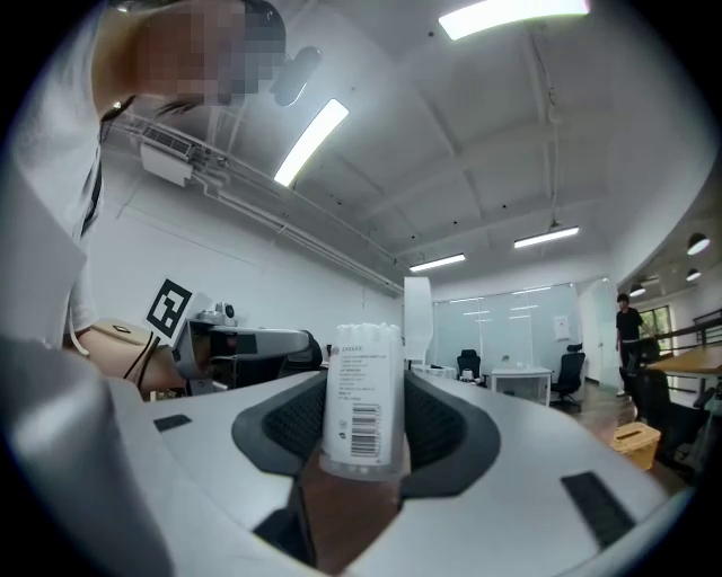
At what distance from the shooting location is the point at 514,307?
290.0 centimetres

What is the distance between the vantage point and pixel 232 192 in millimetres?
2025

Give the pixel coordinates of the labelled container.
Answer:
(362,394)

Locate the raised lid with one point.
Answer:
[416,319]

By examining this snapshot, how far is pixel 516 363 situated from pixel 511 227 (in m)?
2.809

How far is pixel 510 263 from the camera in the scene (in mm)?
3188

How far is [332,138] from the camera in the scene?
192.9 centimetres

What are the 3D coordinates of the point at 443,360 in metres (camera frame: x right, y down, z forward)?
(1.824, 1.640, 3.580)

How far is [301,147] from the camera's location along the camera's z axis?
4.211 ft

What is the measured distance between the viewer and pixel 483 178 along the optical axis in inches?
85.77

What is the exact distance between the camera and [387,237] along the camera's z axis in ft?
13.508

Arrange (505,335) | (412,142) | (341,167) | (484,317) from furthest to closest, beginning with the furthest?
(484,317) > (505,335) > (341,167) > (412,142)

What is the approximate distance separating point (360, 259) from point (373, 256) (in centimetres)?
53.9

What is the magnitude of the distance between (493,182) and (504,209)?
75.1 cm

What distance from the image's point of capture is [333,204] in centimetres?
321.4

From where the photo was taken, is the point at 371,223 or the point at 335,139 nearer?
the point at 335,139

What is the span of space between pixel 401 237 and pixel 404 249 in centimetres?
32.1

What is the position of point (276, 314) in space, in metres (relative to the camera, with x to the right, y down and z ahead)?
(-1.474, 0.428, 2.646)

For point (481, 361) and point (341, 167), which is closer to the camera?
point (341, 167)
